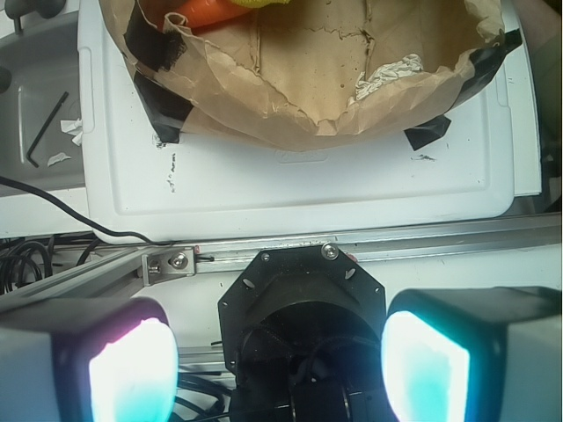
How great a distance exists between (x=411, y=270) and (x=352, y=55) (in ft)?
0.707

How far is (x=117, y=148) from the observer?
10.82 inches

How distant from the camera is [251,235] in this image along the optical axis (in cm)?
27.2

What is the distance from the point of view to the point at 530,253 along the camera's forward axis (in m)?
0.271

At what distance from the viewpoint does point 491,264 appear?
0.889ft

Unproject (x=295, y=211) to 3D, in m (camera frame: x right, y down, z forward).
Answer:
(0.026, -0.003, 0.273)

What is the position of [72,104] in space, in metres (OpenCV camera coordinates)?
(-0.196, -0.111, 0.277)

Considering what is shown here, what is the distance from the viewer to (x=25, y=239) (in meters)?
0.278

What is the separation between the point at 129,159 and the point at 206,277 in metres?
0.135

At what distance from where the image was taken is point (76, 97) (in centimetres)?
27.8

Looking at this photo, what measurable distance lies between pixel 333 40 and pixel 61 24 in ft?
0.944

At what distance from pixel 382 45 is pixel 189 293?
0.976 feet

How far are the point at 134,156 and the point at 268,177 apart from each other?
131 millimetres

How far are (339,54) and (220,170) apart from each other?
0.162m

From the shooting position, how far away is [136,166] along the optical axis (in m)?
0.274

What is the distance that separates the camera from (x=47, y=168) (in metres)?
0.278

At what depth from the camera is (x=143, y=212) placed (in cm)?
27.3

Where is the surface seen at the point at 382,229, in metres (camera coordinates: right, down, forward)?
(0.108, 0.013, 0.273)
